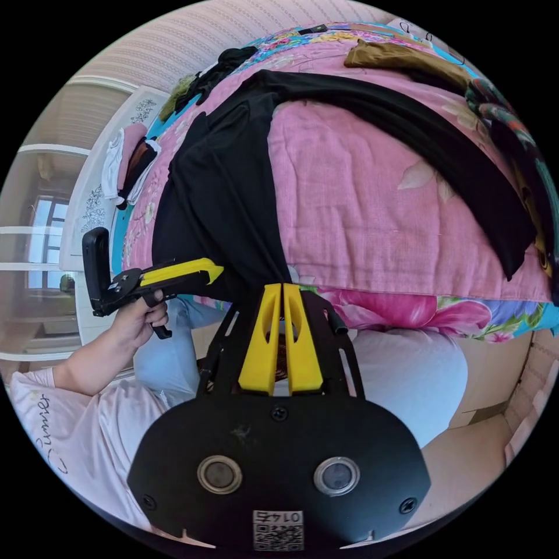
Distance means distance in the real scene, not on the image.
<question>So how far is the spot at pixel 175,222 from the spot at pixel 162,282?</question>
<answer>168 millimeters.</answer>
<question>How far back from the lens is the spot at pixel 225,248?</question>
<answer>193 millimeters.</answer>
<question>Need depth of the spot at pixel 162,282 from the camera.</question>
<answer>156 millimeters.</answer>
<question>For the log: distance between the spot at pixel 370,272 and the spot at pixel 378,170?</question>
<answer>96 millimeters.</answer>
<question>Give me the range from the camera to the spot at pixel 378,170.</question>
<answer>111 millimeters.</answer>
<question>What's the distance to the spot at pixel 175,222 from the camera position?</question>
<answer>257 millimeters.</answer>
